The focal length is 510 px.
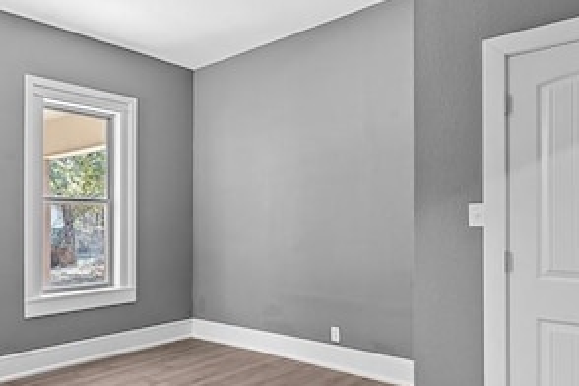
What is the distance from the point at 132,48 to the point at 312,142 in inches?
76.5

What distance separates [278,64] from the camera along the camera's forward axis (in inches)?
191

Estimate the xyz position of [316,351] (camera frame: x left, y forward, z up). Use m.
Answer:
(-0.20, 4.35, -1.37)

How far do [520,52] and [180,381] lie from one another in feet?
10.1

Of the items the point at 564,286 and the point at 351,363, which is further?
the point at 351,363

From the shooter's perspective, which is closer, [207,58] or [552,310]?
[552,310]

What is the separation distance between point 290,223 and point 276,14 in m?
1.77

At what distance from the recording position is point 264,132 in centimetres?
491

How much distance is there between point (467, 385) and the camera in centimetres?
257

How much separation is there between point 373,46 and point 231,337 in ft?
9.71

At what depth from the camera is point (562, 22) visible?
2.39 m

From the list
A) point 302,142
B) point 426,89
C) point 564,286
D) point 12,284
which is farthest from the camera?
point 302,142

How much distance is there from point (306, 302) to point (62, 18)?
10.3 feet

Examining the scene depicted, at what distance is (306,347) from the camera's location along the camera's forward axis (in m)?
4.42

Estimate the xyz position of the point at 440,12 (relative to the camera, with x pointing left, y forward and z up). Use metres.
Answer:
(-0.74, 2.78, 0.90)

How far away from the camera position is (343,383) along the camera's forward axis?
3870 millimetres

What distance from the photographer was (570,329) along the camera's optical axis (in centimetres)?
234

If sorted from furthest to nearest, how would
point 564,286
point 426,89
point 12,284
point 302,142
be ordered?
point 302,142, point 12,284, point 426,89, point 564,286

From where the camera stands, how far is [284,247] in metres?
4.71

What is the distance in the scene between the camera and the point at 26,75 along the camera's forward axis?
4013 mm

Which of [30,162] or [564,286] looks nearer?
[564,286]

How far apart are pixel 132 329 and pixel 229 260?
115 cm

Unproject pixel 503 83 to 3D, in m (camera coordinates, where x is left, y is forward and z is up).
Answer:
(-0.97, 2.54, 0.49)
